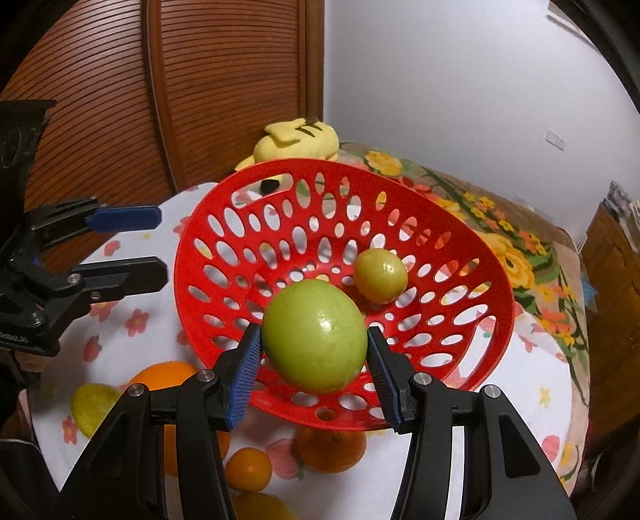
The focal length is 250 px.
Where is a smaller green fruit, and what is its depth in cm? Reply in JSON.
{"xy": [381, 275], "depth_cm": 20.7}
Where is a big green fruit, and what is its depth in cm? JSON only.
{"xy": [315, 335], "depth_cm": 9.4}
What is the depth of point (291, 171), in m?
0.236
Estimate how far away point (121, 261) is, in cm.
8.9
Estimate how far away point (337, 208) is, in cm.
25.4
